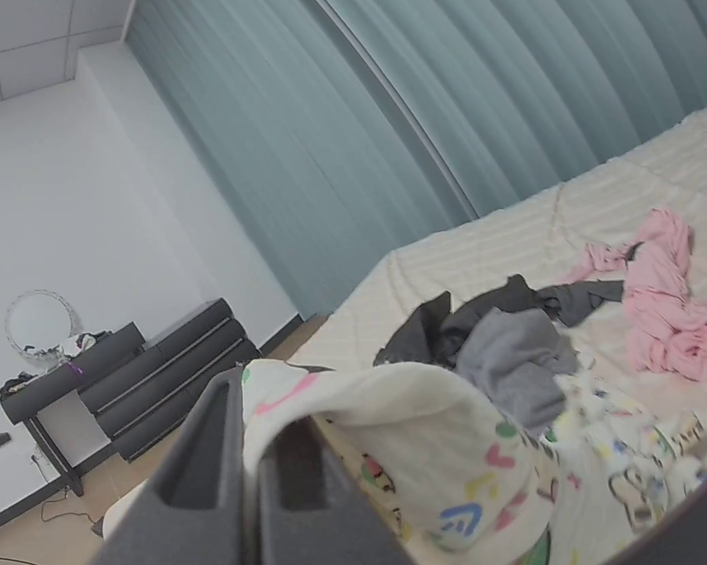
| more distant: point (154, 156) or point (315, 124) | point (154, 156) |
| range to point (176, 353) (feet) | 7.1 |
| Euclidean point (154, 156)–point (122, 286) (feet) | 3.4 |
| point (248, 231) depth value (feet) | 8.6 |
